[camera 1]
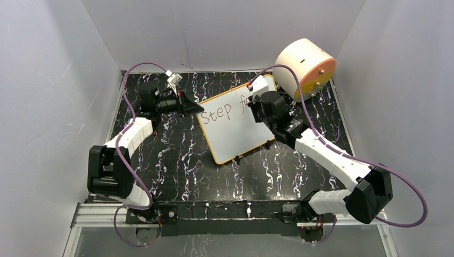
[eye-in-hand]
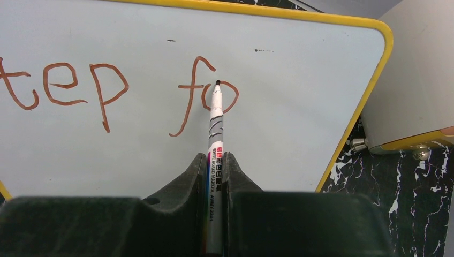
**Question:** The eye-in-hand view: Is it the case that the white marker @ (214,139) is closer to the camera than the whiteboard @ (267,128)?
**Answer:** Yep

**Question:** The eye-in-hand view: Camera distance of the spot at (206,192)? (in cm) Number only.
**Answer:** 11.7

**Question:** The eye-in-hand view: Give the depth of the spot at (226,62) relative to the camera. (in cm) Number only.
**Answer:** 18.1

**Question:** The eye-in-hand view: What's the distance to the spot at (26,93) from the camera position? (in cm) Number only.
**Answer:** 18.4

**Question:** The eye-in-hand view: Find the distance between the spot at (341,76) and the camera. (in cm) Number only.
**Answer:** 19.4

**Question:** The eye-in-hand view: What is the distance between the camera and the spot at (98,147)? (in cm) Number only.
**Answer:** 22.0

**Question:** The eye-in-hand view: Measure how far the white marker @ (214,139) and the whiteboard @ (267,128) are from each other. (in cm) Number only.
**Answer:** 8.6

